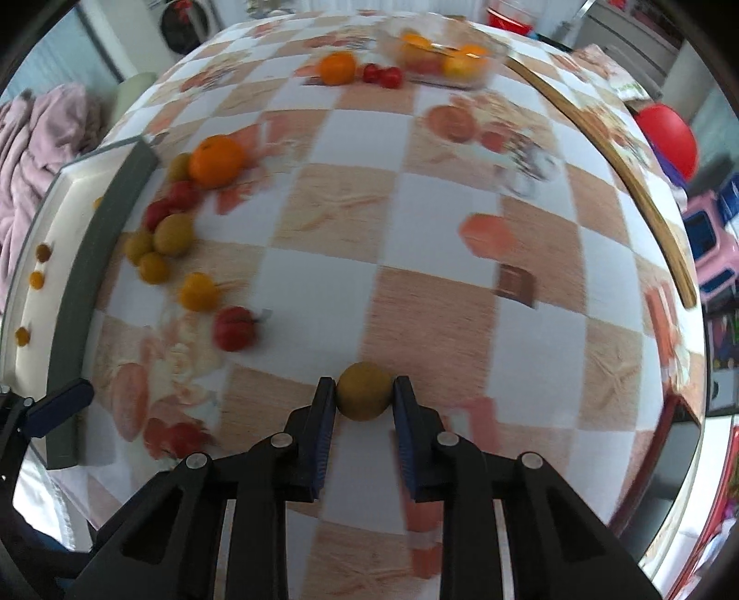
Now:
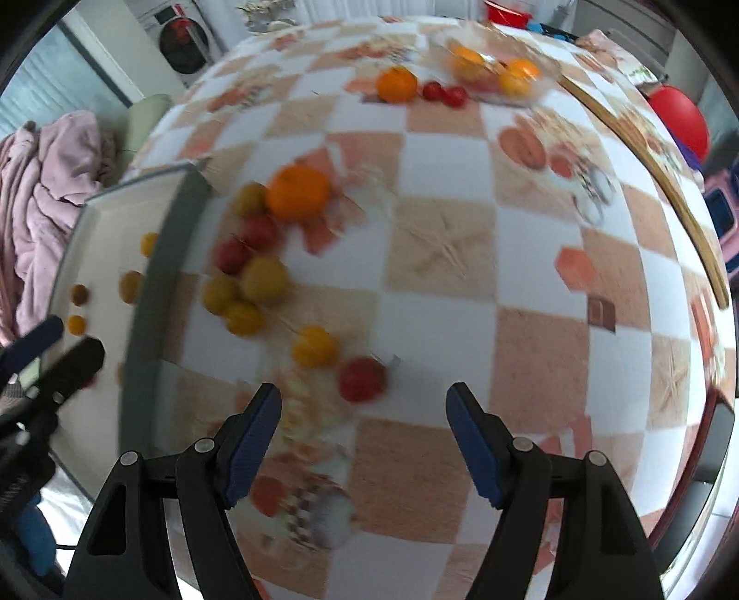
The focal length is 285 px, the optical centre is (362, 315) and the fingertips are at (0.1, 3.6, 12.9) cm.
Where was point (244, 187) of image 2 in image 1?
[177, 157]
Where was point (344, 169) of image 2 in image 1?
[266, 142]
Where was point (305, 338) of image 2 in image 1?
[190, 285]
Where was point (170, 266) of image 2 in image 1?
[112, 226]
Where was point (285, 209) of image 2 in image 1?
[201, 174]
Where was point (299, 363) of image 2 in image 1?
[190, 311]
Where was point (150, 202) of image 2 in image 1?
[109, 171]
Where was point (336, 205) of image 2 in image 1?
[250, 173]
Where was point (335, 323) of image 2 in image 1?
[224, 275]
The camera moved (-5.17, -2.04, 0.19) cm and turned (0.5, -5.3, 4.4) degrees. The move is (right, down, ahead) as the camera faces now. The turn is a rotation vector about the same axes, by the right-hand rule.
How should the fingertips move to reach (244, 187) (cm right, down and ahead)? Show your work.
Match in image 1: (177, 157)
Lens distortion: too large to triangulate
Depth: about 16.6 cm
Right of the camera: about -7.9 cm
Down from the camera: about -8.6 cm
From the fingertips = (right, down, depth) - fingertips = (-7.9, -8.6, 16.6) - (0.1, 3.6, 12.9) = (-8.0, -12.2, 3.7) cm
Between the fingers? no
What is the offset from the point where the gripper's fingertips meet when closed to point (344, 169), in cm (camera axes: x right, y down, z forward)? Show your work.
Match in image 1: (266, 142)
Lens distortion: too large to triangulate
Depth: about 18.1 cm
Right of the camera: about -1.3 cm
Down from the camera: about -10.2 cm
From the fingertips = (right, down, depth) - fingertips = (-1.3, -10.2, 18.1) - (0.1, 3.6, 12.9) = (-1.4, -13.8, 5.2) cm
Between the fingers? no
